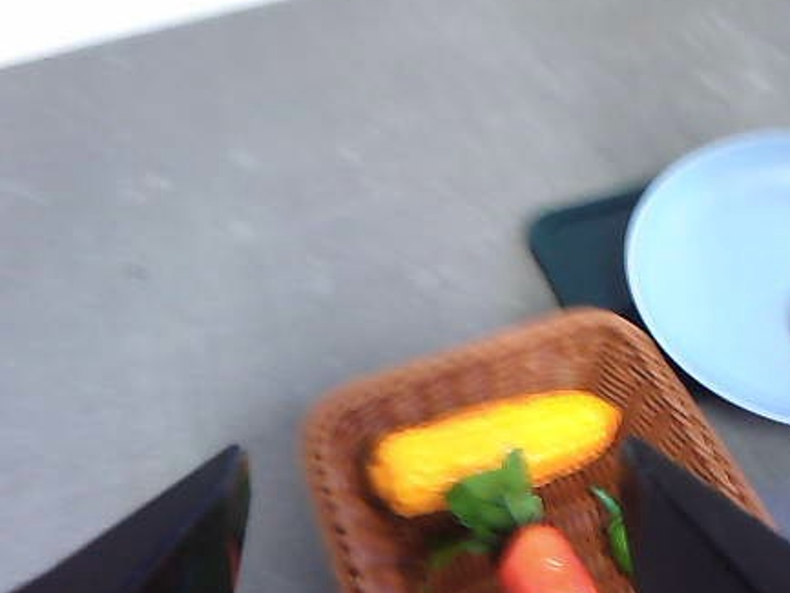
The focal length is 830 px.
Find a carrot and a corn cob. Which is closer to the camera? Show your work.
Carrot: at (542, 573), depth: about 39.3 cm
Corn cob: at (562, 429), depth: about 43.9 cm
Comparison: 39.3 < 43.9
Answer: carrot
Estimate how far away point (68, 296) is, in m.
0.579
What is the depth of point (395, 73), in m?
0.720
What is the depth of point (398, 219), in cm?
61.2
